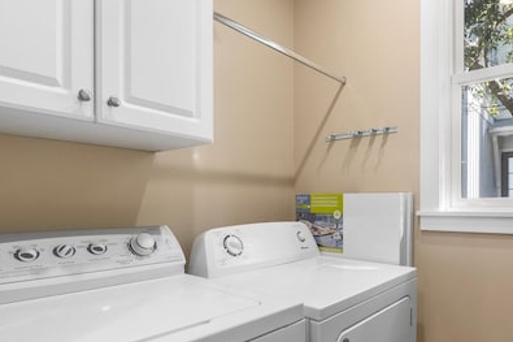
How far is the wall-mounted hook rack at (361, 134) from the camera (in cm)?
192.7
